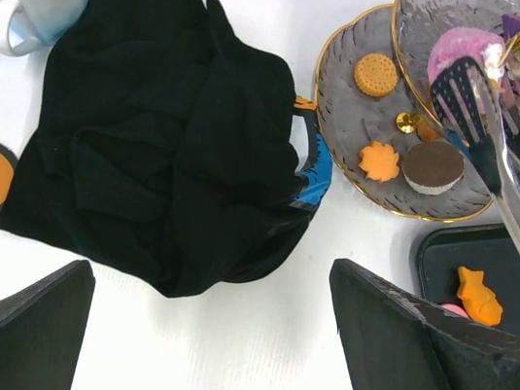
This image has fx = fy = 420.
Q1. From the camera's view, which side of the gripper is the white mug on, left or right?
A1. left

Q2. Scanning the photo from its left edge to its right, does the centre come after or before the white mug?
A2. after

